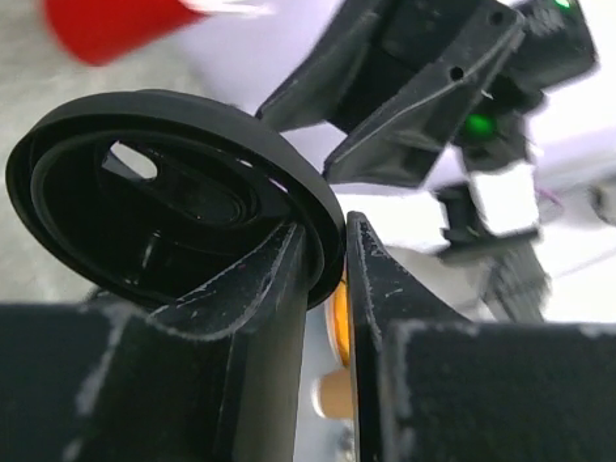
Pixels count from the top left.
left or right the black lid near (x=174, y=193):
Left
